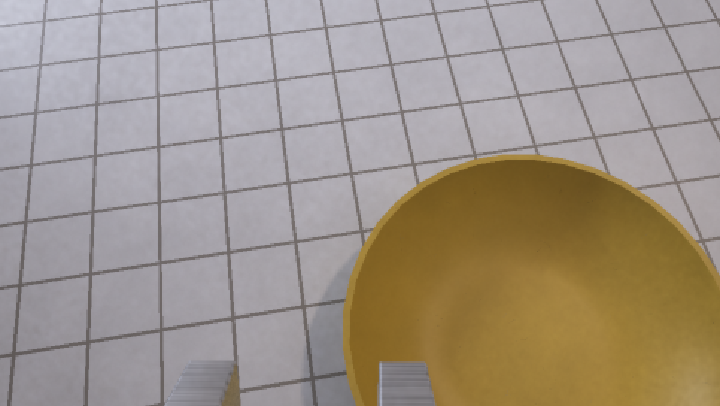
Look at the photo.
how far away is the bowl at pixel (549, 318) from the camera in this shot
From the lens, the bowl at pixel (549, 318) is about 27.8 cm away.
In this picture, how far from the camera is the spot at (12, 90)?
The camera is separated from the spot at (12, 90) by 34.4 cm.
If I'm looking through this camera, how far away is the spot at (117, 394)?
In this image, the depth of the spot at (117, 394) is roughly 27.2 cm.
